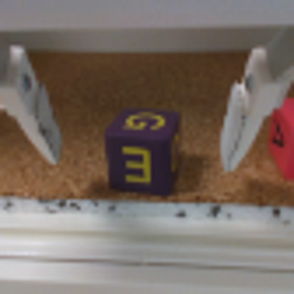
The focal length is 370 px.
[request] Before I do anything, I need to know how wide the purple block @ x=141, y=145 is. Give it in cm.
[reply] I'd say 3.7 centimeters.
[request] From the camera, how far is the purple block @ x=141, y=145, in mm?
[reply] 190 millimeters.
